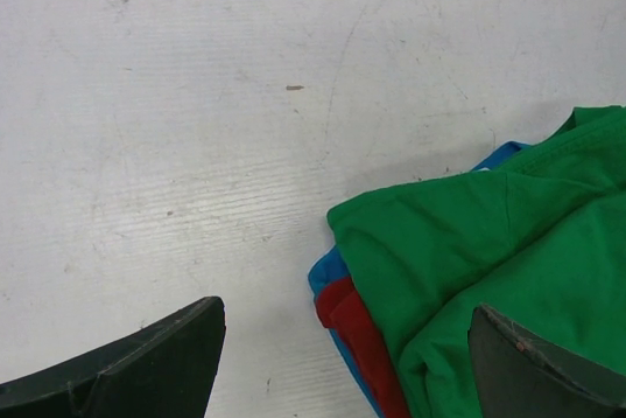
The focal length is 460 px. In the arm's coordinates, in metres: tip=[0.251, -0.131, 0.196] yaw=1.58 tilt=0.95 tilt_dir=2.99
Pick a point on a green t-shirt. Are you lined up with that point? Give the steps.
Green t-shirt: at (542, 238)
Where the gripper would land if lowered straight down: (300, 293)
Gap right in the image ≈ 0.137 m
Gap up in the image ≈ 0.035 m
Image right, in the arm's axes = (cos(yaw), sin(yaw)) = (cos(1.58), sin(1.58)) = (-0.009, 1.000)
Image up, in the arm's axes = (-sin(yaw), cos(yaw)) = (-1.000, -0.009)
Move = gap right × image right + gap up × image up = 0.137 × (-0.009, 1.000) + 0.035 × (-1.000, -0.009) = (-0.036, 0.137) m
Target = tip + move = (0.251, -0.131) + (-0.036, 0.137) = (0.215, 0.006) m
Distance to move = √((-0.036)² + 0.137²) = 0.142 m
Lined up (within 0.02 m)? 0.142 ≥ 0.02, so no
